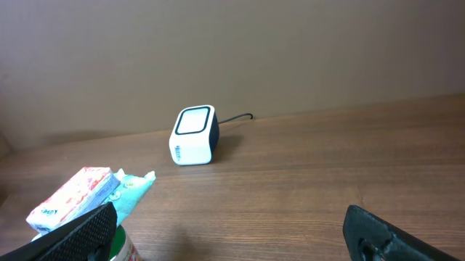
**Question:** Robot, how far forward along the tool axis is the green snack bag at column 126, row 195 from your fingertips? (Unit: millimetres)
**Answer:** around 133 mm

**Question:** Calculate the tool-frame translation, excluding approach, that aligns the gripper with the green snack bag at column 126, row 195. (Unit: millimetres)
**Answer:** left by 115 mm, down by 102 mm

